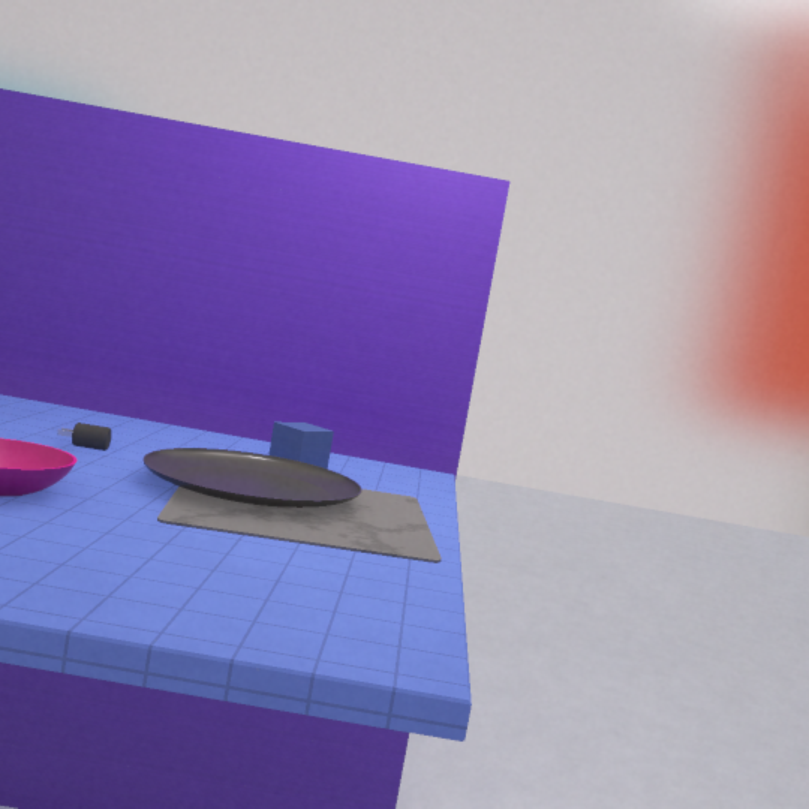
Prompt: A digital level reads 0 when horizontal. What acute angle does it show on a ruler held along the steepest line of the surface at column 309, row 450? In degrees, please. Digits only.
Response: 89

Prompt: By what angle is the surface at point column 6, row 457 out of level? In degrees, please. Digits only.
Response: 49

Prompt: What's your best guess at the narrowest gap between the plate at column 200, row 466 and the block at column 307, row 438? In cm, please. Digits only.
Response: 3.5

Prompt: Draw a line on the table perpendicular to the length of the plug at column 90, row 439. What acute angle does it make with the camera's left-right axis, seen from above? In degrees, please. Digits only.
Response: 88

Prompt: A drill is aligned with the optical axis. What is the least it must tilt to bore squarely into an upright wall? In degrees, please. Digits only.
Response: 6

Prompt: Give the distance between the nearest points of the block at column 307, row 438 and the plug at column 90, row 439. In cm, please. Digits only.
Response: 19.1

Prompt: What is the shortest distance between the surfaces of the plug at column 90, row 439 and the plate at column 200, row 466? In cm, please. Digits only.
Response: 8.2

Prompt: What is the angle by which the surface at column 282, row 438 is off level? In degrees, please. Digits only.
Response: 90

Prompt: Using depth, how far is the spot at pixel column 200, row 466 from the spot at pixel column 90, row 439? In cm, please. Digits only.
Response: 13.3

